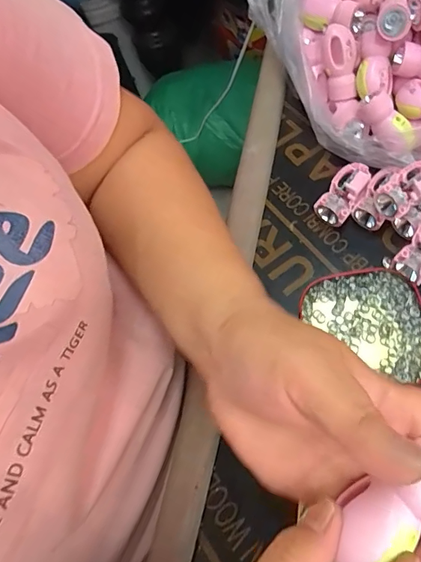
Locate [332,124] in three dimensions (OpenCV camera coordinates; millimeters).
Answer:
(121, -153, 377)

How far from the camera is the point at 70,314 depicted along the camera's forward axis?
232 millimetres

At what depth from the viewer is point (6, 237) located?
0.213 meters

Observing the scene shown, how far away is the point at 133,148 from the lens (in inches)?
13.05

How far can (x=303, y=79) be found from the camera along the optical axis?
1.259 feet

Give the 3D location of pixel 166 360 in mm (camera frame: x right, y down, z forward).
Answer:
(-26, 56, 330)

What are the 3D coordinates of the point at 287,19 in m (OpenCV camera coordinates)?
(0.082, -0.270, 0.401)

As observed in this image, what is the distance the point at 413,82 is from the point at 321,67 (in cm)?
9.2

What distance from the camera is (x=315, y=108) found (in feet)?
1.264

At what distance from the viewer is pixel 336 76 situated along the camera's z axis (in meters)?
0.383

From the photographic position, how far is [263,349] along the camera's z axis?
192 mm

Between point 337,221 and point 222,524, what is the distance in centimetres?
24.9

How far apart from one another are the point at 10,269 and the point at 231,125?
3.150ft

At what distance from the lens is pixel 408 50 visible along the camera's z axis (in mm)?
348

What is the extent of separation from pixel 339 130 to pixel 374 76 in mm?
67

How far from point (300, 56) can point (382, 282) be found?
0.769 ft

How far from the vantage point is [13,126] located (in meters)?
0.228

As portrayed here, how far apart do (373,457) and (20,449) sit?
15.8 cm
